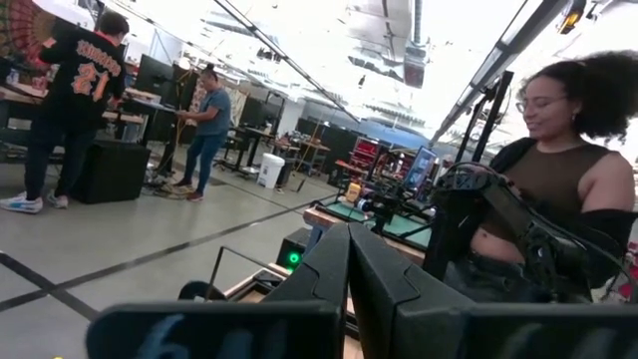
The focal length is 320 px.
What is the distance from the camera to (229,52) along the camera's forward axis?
538.9cm

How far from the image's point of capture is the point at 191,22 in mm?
5196

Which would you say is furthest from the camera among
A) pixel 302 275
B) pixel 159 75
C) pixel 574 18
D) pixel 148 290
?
pixel 159 75

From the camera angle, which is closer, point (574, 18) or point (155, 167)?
point (574, 18)

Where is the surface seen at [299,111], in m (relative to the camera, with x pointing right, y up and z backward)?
(-0.376, 1.243, -5.666)

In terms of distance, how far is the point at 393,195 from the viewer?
1.88 m

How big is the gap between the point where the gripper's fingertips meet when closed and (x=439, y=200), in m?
0.64

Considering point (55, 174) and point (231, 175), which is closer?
point (55, 174)

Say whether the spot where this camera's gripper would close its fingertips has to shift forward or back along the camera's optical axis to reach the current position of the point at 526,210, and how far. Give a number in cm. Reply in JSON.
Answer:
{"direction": "forward", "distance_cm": 42.2}

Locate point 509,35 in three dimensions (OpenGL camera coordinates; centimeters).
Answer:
(128.1, 99.4, -216.4)

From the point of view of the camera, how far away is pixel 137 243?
8.642 feet

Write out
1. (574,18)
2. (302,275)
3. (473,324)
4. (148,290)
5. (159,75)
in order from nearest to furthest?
1. (473,324)
2. (302,275)
3. (148,290)
4. (574,18)
5. (159,75)

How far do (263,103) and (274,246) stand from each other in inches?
121.03

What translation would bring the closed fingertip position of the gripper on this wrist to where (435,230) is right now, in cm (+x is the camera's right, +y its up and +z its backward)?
(24.3, -8.9, -60.6)

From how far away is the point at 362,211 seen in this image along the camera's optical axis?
200.4 centimetres

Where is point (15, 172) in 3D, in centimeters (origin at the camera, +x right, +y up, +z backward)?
(-292.8, 9.7, -305.9)

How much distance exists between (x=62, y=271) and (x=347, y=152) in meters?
4.28

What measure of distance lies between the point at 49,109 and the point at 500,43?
3360mm

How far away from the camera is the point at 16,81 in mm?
2747

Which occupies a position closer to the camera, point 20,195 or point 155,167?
point 20,195

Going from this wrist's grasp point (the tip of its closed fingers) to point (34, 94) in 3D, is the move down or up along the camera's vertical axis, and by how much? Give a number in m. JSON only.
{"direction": "up", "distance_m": 0.741}

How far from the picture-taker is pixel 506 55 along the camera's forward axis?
235.6cm

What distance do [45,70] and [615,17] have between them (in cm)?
492.9

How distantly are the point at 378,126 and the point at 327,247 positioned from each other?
17.763ft

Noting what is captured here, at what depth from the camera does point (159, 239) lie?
9.229ft

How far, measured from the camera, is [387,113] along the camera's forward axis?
205.91 inches

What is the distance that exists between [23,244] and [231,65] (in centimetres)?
411.3
